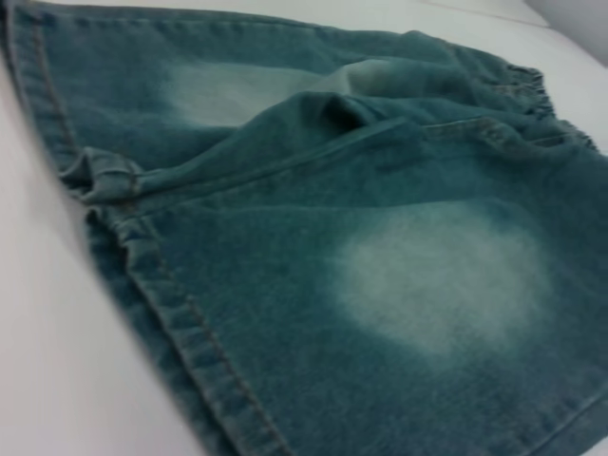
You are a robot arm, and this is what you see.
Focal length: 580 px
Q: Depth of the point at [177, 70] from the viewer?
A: 0.353 meters
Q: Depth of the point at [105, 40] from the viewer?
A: 0.337 meters
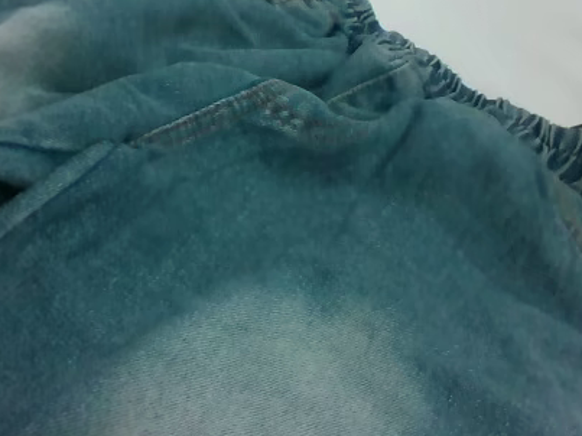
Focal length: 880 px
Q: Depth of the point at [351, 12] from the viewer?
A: 0.474 meters
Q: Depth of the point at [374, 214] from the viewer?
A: 0.356 meters
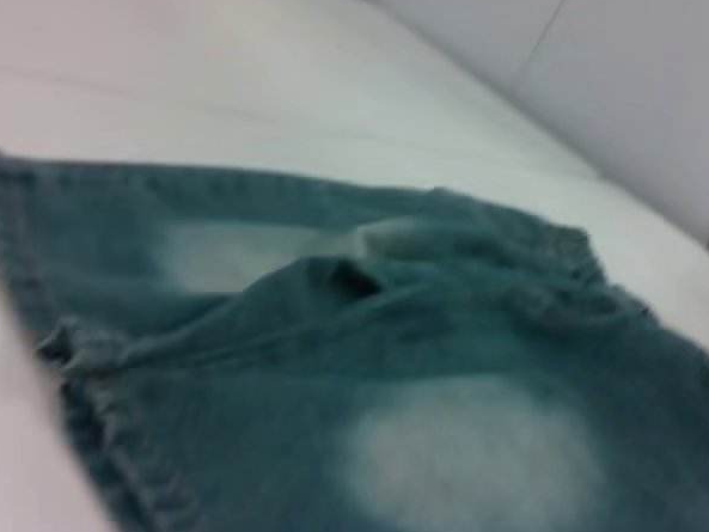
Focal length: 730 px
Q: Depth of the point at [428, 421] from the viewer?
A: 0.343 meters
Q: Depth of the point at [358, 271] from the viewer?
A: 0.372 meters
